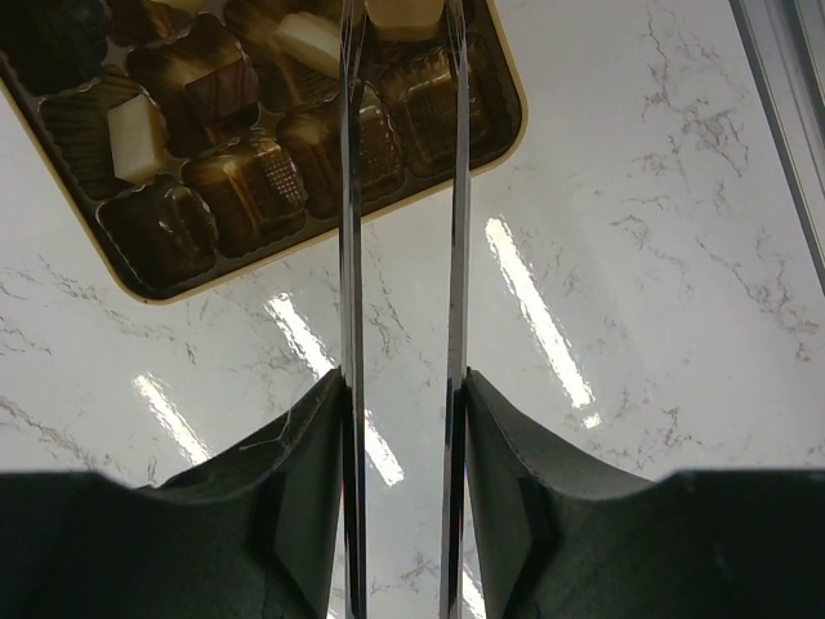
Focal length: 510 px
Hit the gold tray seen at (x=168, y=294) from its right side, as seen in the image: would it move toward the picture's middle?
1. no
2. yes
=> 1.
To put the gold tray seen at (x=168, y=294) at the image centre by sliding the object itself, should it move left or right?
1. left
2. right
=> 2.
